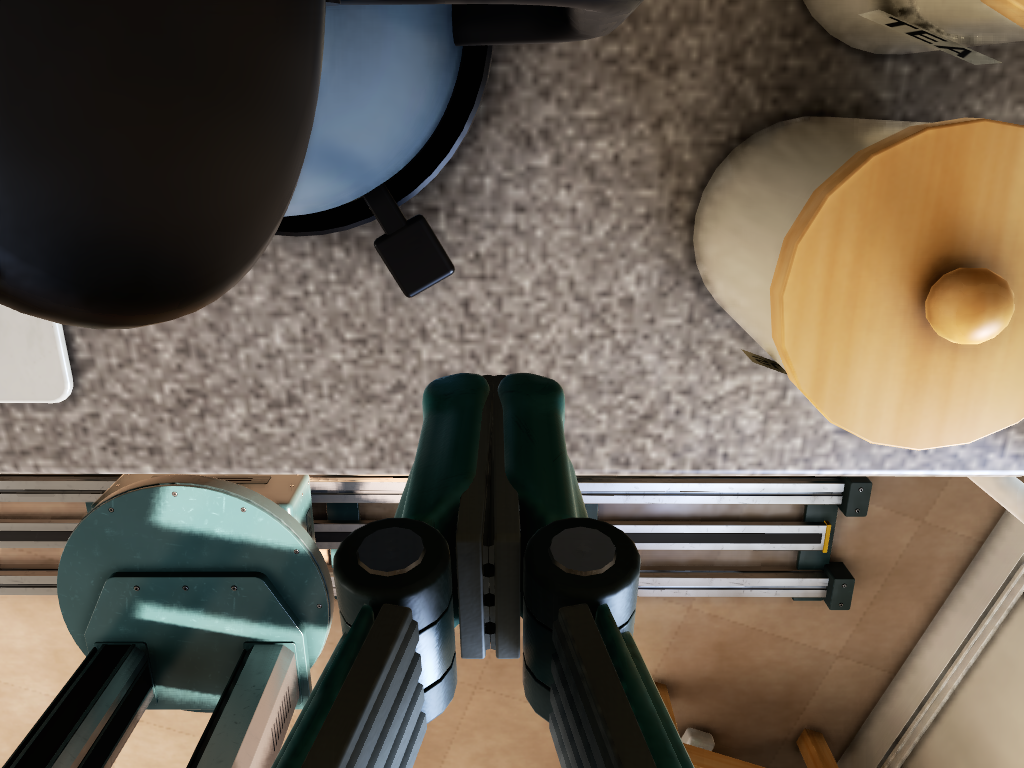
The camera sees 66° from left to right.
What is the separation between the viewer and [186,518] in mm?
1205

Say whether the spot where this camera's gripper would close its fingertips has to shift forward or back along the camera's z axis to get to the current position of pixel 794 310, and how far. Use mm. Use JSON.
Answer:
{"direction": "forward", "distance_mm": 116}

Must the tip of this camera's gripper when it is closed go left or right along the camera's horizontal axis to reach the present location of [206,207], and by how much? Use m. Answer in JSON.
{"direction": "left", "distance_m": 0.036}

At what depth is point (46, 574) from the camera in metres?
1.478

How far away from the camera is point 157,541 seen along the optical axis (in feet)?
3.998

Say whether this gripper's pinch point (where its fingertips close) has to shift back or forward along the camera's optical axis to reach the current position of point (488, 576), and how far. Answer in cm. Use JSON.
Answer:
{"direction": "back", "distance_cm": 2.8}

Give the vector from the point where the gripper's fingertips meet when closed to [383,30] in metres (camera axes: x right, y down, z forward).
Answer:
(-0.031, -0.109, 0.071)

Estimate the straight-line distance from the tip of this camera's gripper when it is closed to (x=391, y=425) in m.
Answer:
0.285

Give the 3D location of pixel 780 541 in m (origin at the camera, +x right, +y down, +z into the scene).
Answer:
(0.501, 0.294, 1.462)

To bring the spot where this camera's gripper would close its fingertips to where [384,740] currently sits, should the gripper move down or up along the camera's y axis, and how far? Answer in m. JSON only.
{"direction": "down", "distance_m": 0.024}

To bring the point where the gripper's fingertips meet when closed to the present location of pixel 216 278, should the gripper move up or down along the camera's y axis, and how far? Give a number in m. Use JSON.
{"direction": "up", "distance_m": 0.030}

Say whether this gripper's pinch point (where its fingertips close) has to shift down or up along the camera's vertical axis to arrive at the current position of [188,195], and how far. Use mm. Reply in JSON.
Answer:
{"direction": "up", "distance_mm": 38}

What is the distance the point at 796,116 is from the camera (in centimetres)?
36.1

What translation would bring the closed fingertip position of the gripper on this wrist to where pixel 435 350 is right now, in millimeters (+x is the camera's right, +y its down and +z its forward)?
(-36, -32, 264)

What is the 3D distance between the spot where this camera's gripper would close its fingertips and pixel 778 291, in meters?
0.153

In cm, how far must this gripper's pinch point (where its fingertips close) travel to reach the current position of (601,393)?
27.7

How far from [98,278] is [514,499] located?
0.193ft

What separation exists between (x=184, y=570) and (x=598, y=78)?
112.9 cm

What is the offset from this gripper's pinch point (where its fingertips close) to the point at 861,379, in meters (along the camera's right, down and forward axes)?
(0.119, -0.017, 0.124)

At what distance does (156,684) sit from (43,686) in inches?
20.06
